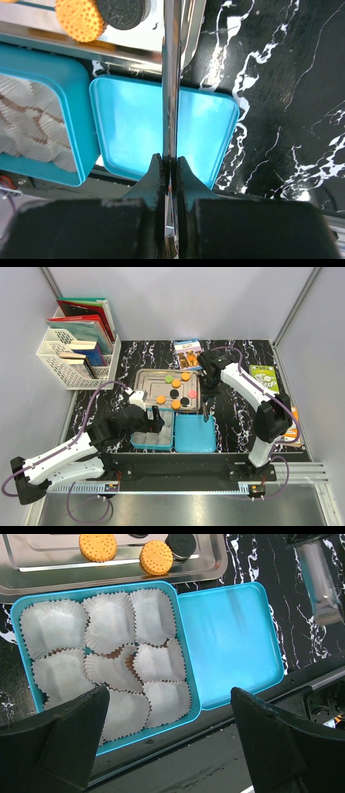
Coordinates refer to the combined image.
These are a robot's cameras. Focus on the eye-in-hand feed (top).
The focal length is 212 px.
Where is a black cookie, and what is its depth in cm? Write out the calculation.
Pixel: (123, 11)
Opposite edges: (100, 15), (148, 15)
Size in the image = 148 - 100 = 48 px
Actual size ~ 4.5 cm
Depth = focal length * actual size / size in the image = 212 * 4.5 / 48 = 19.9 cm
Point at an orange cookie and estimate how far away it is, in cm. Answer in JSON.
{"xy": [80, 18], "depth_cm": 20.8}
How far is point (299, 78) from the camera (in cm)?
22.0
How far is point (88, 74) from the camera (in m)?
0.26
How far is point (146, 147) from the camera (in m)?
0.32
